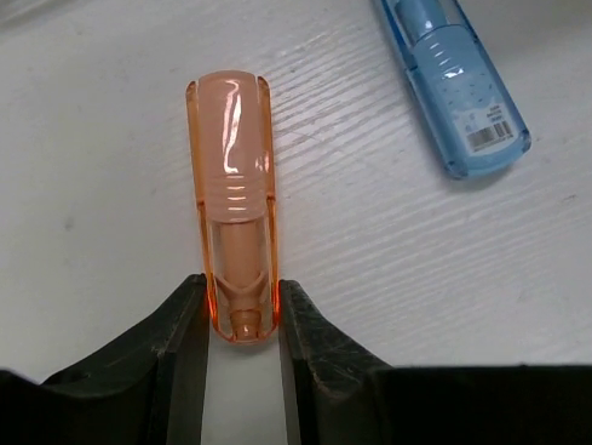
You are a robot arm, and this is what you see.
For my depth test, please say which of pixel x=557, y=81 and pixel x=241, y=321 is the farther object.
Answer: Pixel x=557, y=81 lies farther out.
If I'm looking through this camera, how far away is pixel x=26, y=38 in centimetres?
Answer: About 17.3 cm from the camera.
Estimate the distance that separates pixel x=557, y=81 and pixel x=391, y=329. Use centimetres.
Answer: That's roughly 10.2 cm.
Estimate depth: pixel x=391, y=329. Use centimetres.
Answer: About 15.9 cm.
